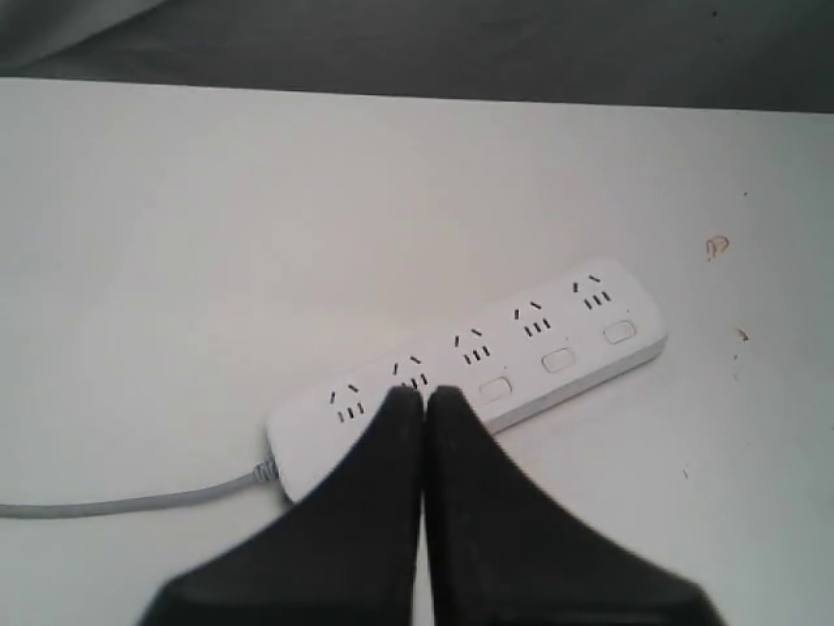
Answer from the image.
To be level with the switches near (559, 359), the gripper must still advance 25.0 cm.
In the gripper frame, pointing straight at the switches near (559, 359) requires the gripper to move down.
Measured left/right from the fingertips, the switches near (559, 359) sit 8.9 cm to the right.
